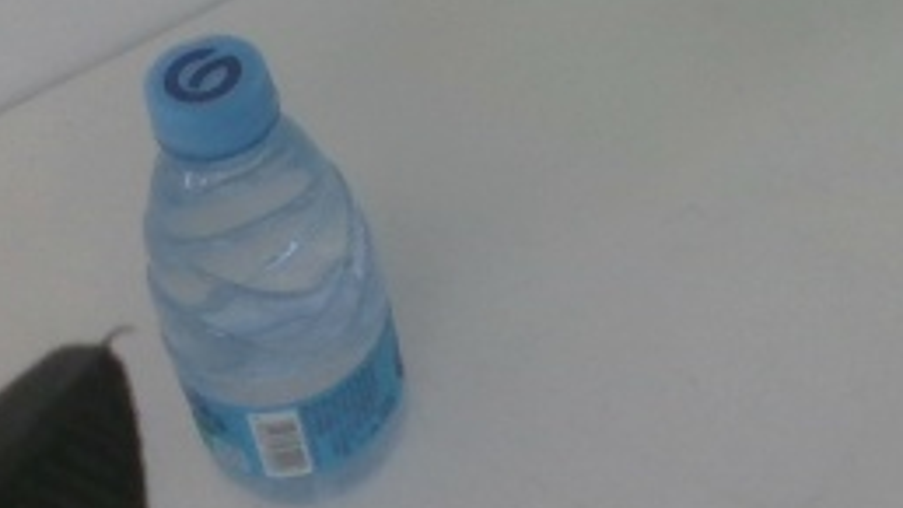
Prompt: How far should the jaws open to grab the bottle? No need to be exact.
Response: Just about 64 mm.

